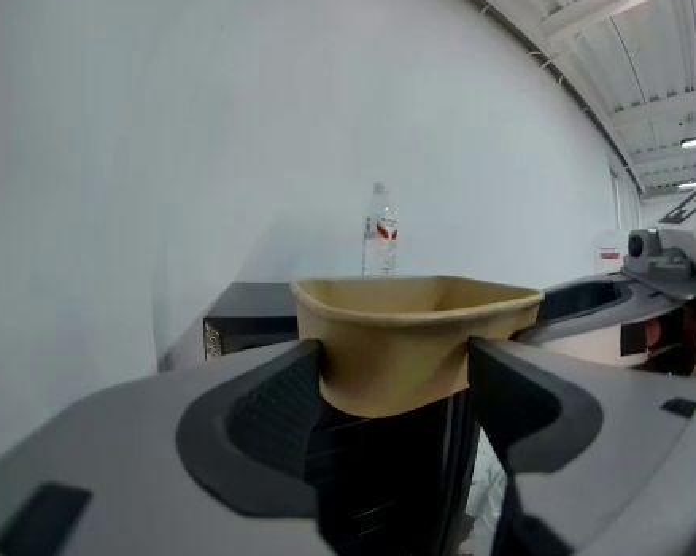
[request] Estimate the camera's range to pixel column 286, row 245. Tell me briefly.
[reply] The depth is 615 mm.
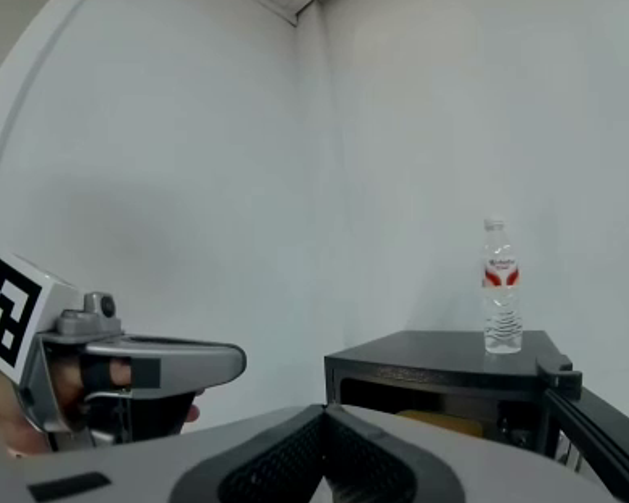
[request] Estimate the camera's range to pixel column 241, row 152. Tell me briefly.
[reply] The depth is 755 mm.
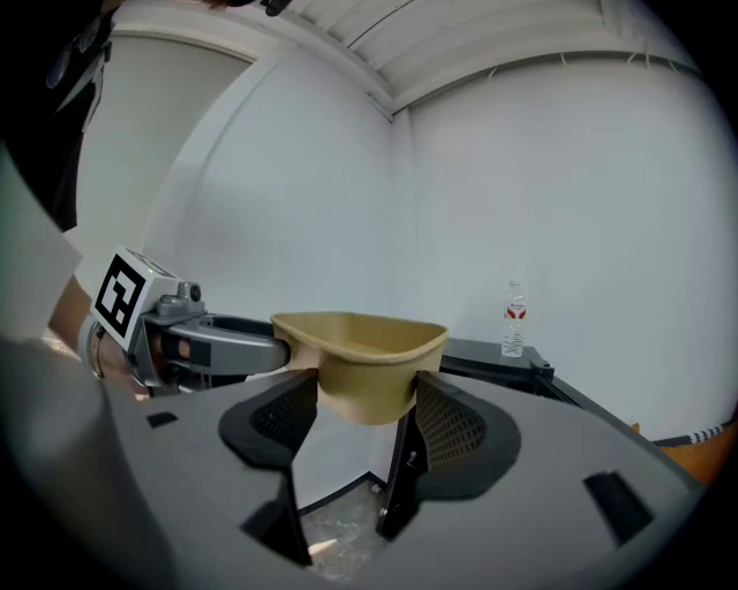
[request] Estimate the camera's range to pixel column 471, row 368. Tell me briefly.
[reply] The depth is 379 mm.
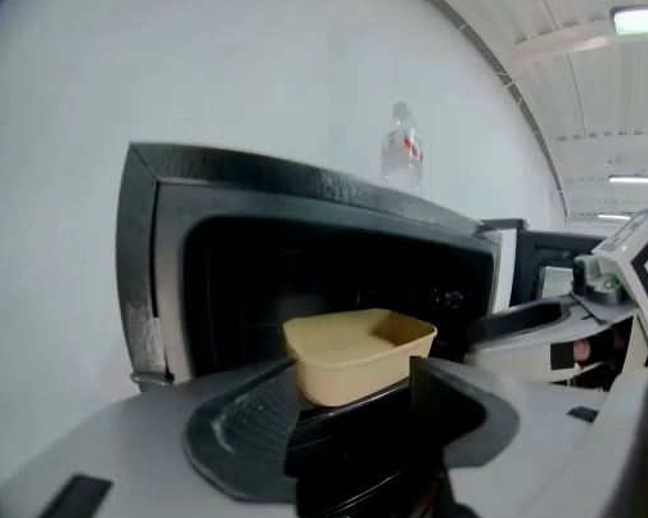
[request] Estimate the camera's range to pixel column 418, row 342. Tell me briefly.
[reply] The depth is 131 mm.
